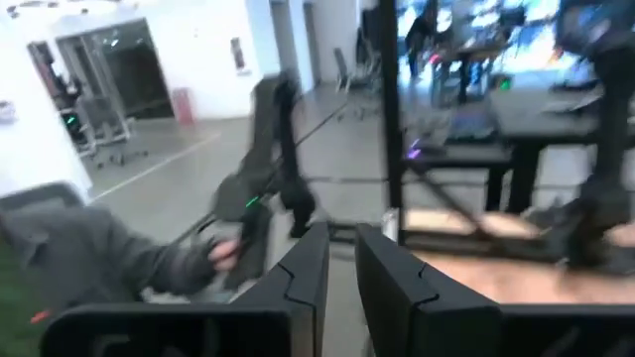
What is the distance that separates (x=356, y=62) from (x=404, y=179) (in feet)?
17.35

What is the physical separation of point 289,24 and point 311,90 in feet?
3.81

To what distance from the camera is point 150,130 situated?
5.42 m

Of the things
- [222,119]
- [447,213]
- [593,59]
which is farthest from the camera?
[222,119]

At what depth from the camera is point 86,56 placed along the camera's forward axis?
4.59 metres

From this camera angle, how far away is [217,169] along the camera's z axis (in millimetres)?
3737

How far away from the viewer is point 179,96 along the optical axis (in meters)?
5.45

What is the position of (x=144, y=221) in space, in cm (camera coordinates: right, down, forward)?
(-150.7, 35.6, 282.9)

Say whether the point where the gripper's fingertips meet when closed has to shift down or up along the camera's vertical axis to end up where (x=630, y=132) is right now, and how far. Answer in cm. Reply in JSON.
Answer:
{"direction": "up", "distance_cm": 9.8}

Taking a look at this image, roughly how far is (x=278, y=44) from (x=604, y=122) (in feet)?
18.37

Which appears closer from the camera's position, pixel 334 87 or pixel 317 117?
pixel 317 117

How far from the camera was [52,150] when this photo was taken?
2.81 m

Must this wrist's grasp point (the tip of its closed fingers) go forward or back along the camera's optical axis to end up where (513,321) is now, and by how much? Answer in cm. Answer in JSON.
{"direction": "back", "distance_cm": 7.3}

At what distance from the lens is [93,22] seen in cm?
458.6

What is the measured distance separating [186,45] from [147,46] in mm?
604

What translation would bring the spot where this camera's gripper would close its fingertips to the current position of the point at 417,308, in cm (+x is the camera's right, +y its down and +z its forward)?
(0.8, 0.5, -5.0)

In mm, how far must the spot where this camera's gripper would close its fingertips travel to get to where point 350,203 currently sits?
2617

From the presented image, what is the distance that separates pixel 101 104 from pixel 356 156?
12.892ft

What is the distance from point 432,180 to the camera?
26.94 inches

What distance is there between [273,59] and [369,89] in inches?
67.60

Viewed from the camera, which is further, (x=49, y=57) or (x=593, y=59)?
(x=49, y=57)

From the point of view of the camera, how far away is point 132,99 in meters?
5.39

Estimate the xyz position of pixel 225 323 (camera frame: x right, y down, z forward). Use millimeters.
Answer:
(-10, 16, 35)

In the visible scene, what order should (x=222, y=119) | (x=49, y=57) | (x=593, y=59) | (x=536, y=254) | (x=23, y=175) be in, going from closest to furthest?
(x=593, y=59) < (x=536, y=254) < (x=23, y=175) < (x=49, y=57) < (x=222, y=119)

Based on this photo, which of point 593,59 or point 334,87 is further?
point 334,87

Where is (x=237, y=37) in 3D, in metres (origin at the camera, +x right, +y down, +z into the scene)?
(-1.227, -2.281, 5.077)

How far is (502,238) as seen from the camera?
68.6 cm
